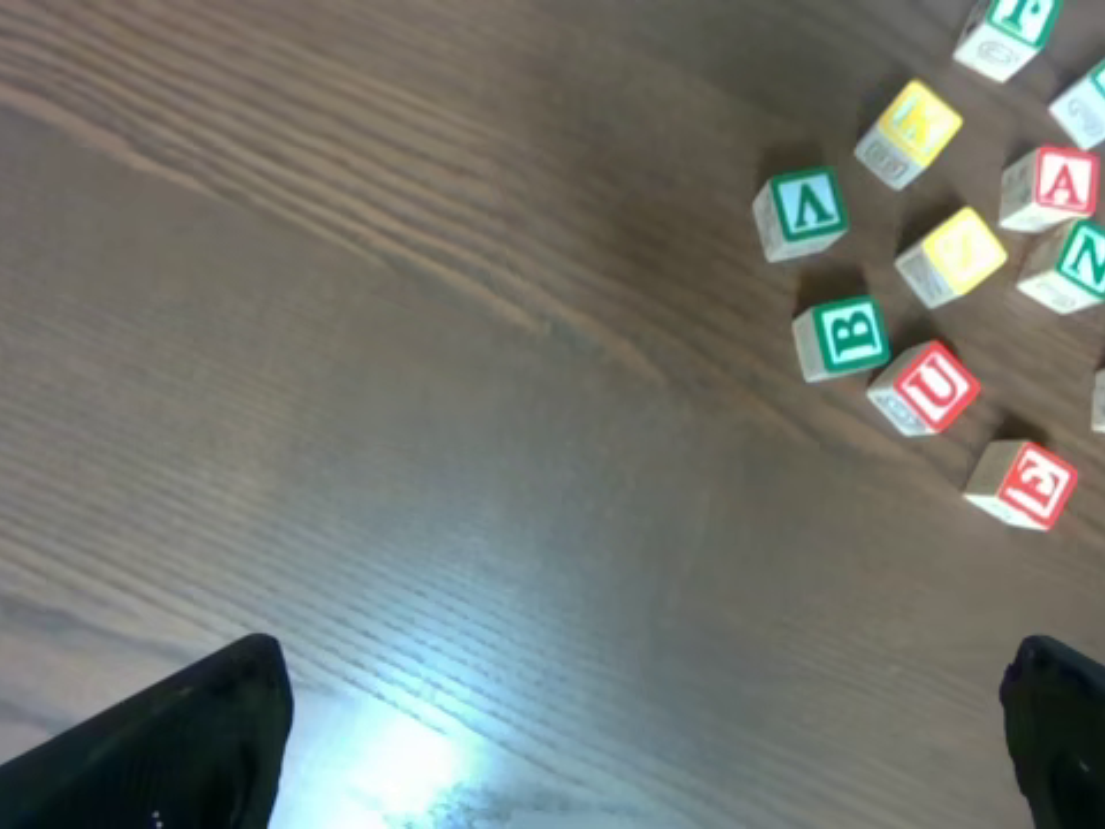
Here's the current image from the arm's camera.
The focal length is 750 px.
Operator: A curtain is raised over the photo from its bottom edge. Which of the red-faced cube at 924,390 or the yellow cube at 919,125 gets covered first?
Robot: the red-faced cube
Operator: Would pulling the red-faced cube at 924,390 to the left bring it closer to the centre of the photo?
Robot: yes
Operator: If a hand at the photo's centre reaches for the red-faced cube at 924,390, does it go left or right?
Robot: right
